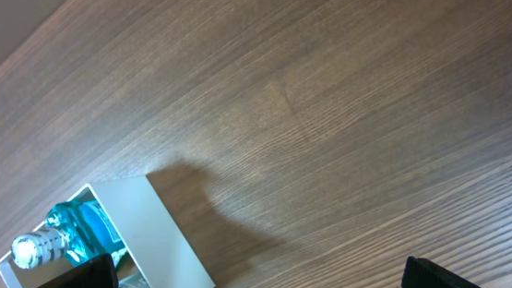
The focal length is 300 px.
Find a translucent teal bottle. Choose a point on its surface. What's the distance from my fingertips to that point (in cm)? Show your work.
Where the fingertips would meet: pixel (267, 269), depth ≈ 9.5 cm
Translucent teal bottle: pixel (78, 234), depth ≈ 30.4 cm
Forward = object depth − fingertip depth = 30.4 − 9.5 = 20.9 cm
Right of the fingertips ≈ -19.3 cm
Down from the fingertips ≈ 4.2 cm
Straight-line distance = √(forward² + right² + down²) = √(20.9² + (-19.3)² + 4.2²) = 28.8 cm
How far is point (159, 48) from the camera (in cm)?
41.6
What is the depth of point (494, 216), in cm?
32.3
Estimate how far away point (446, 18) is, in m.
0.327
